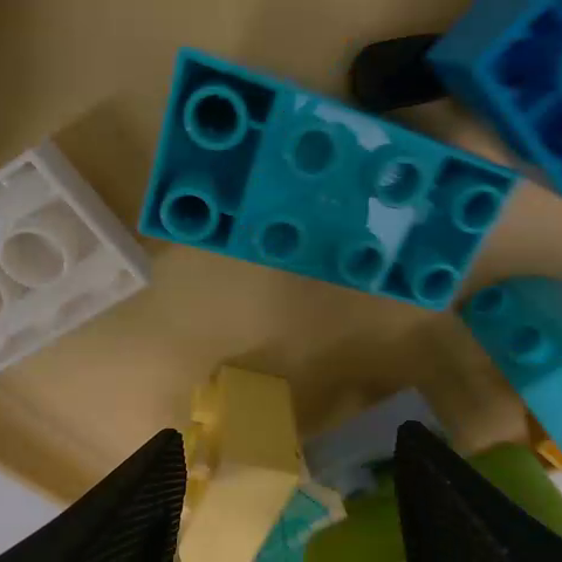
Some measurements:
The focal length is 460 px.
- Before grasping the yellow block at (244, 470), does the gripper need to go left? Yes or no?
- yes
